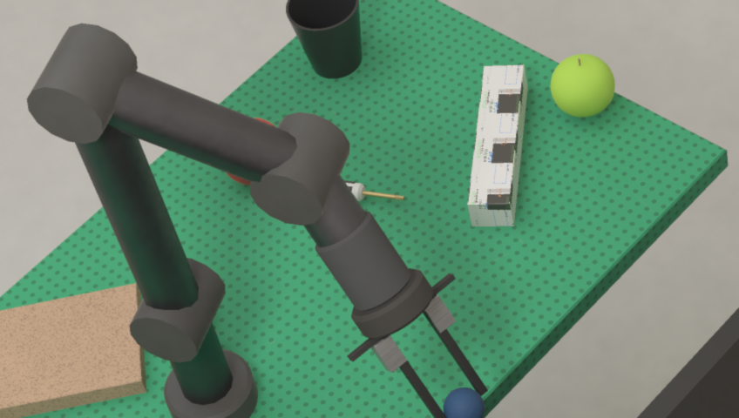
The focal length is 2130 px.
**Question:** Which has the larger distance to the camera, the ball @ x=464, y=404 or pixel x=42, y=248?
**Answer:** pixel x=42, y=248

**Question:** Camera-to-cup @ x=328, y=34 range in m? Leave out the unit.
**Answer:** 2.39

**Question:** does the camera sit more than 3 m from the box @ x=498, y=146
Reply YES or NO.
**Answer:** NO

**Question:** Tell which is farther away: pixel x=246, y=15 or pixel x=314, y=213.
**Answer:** pixel x=246, y=15

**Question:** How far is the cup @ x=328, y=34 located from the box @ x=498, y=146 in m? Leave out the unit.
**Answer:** 0.24

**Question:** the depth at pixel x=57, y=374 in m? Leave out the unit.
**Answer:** 2.23

